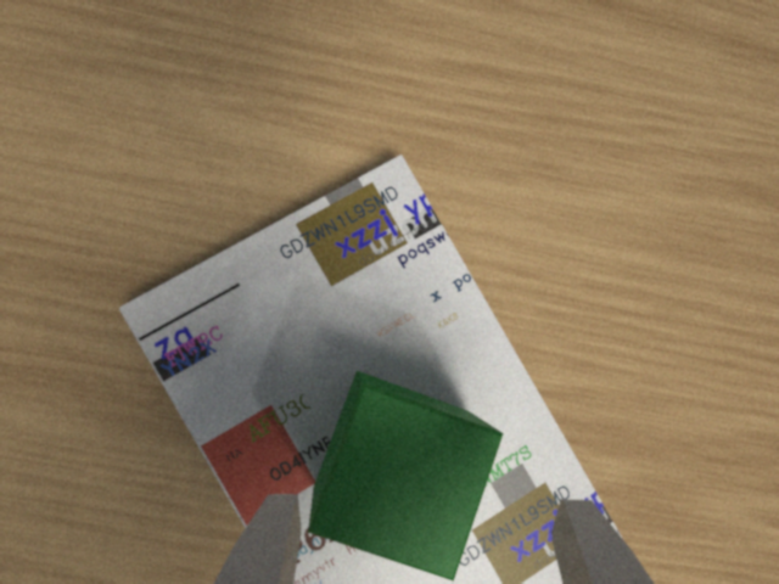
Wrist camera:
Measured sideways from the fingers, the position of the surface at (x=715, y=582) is 12.8 cm right.
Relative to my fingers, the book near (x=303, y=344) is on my left.
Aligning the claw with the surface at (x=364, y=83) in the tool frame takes 2.0 cm left and 6.3 cm up.
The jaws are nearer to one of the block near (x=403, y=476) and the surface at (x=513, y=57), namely the block near (x=403, y=476).
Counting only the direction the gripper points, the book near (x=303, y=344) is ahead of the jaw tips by 8.4 cm.
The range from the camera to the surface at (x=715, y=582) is 22.6 cm.
